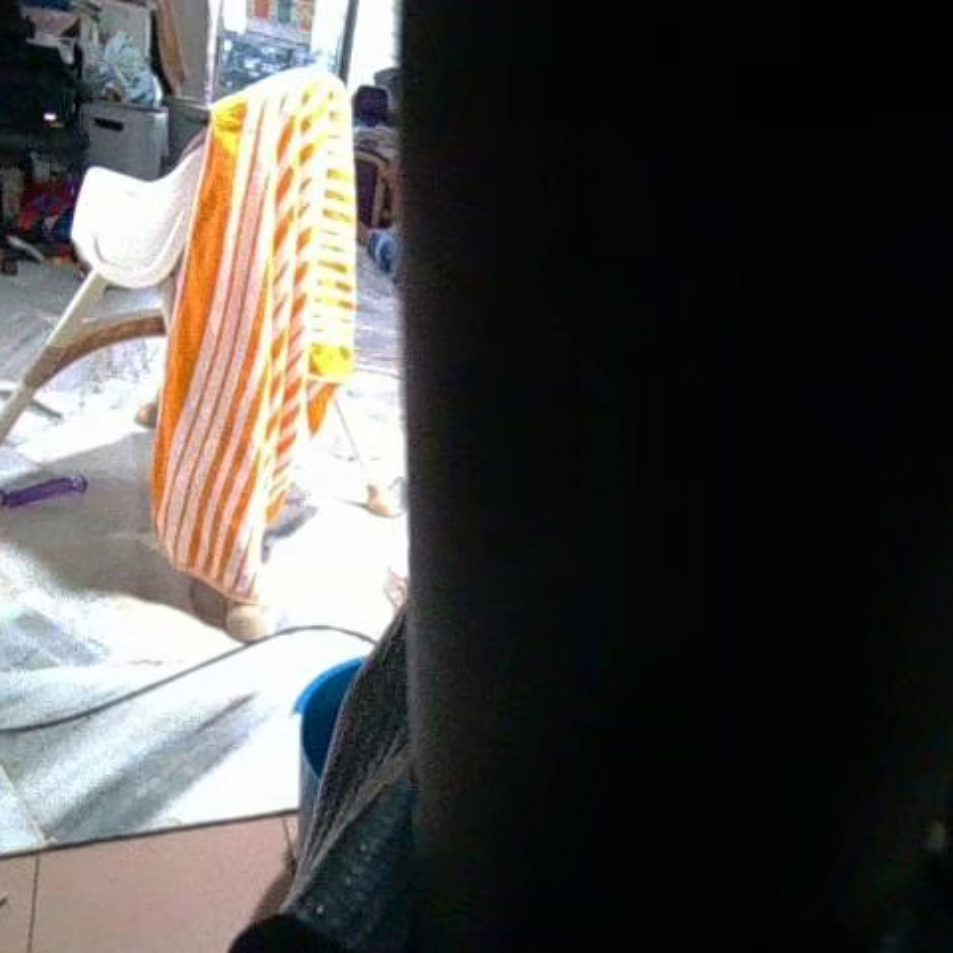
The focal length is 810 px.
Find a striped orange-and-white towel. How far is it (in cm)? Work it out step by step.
Pixel: (263, 308)
Edge pixels: (230, 595), (295, 69)
Size in the image = √((295 - 230)² + (595 - 69)²) = 530 px
Physical size ≈ 79.4 cm
Distance = focal length × physical size / size in the image = 810 × 79.4 / 530 = 121.3 cm
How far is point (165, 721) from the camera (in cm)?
111.4
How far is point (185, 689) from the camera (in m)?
1.17
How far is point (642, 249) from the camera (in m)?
0.05
